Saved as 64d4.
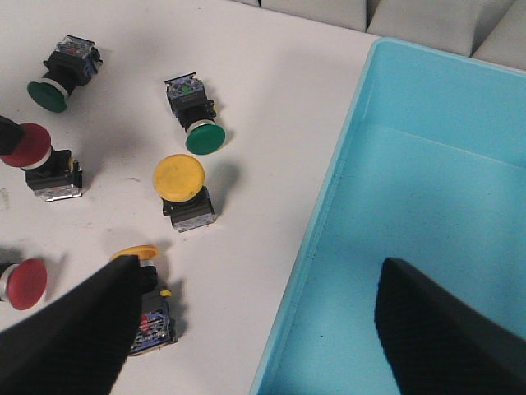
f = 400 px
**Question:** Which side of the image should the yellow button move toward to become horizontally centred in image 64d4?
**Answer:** Right.

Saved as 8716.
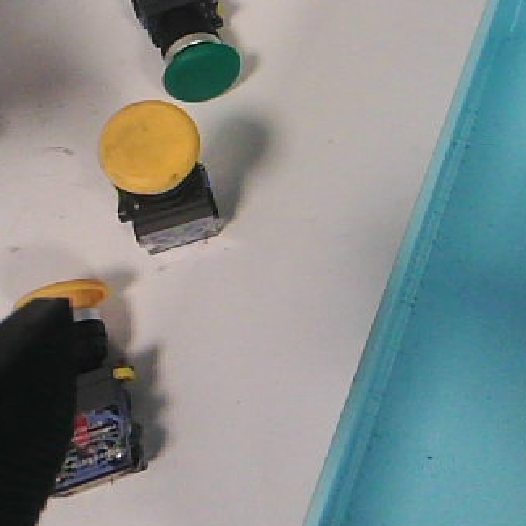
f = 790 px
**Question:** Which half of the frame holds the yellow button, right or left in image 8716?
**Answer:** Left.

